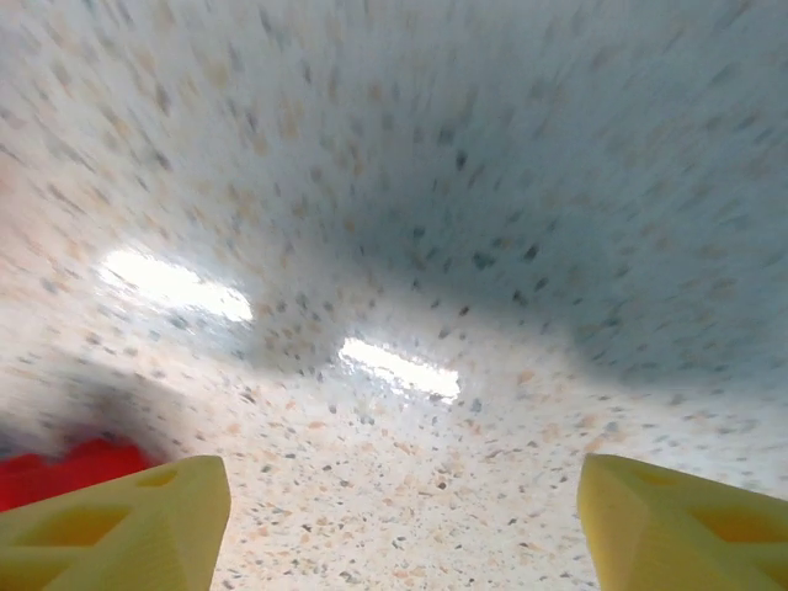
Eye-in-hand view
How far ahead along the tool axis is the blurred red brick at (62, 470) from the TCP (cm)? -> 1.3 centimetres
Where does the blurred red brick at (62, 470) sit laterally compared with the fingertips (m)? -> 0.078 metres left
